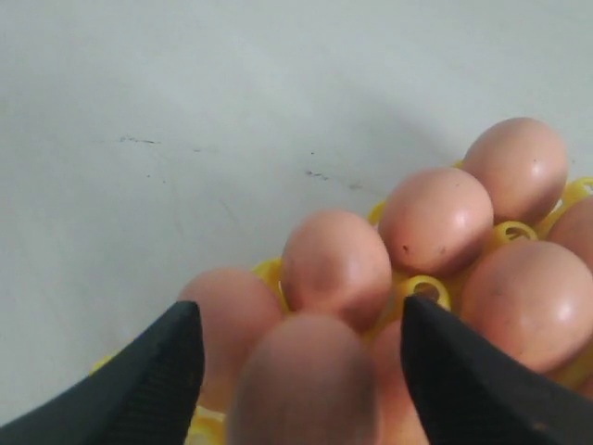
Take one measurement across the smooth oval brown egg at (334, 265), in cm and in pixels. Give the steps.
Real size ≈ 4.0 cm
Opposite edges: (285, 249), (391, 284)
Apparent size = √((391 − 285)² + (284 − 249)²) = 112 px
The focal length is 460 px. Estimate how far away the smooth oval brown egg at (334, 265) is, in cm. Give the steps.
Depth = focal length × real size ÷ apparent size = 460 × 4.0 ÷ 112 = 16.4 cm
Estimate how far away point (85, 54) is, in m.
0.37
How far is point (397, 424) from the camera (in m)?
0.13
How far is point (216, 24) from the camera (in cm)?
38.2
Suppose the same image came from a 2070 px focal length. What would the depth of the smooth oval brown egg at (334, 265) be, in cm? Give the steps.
Depth = focal length × real size ÷ apparent size = 2070 × 4.0 ÷ 112 = 73.9 cm
